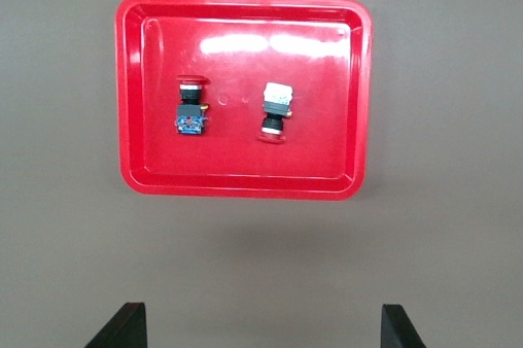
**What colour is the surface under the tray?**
The surface is grey.

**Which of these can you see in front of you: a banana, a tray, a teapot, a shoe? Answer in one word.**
Tray

**What is the separation between the fingertips and the red tray at (x=242, y=174)?**
41.3 centimeters.

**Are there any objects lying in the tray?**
Yes, there are.

